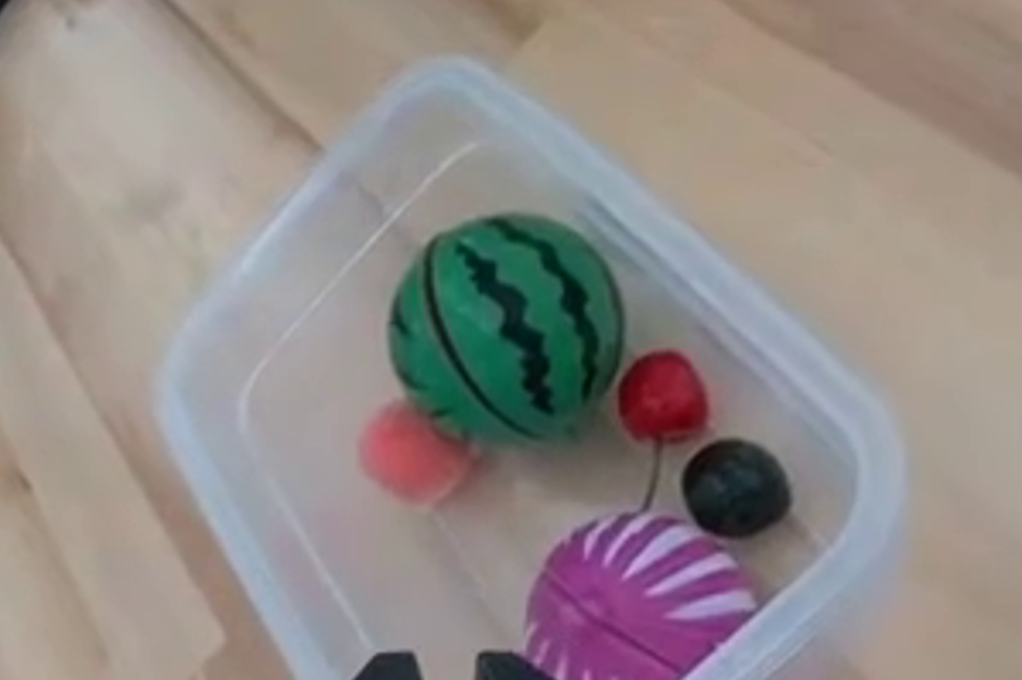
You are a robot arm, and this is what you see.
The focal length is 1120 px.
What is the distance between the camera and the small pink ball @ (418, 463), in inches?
12.6 in.
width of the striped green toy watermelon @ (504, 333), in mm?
58 mm.
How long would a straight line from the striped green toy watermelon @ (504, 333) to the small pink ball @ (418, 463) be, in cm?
5.9 cm.
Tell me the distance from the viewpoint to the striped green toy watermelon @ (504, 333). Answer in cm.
27.2 cm.
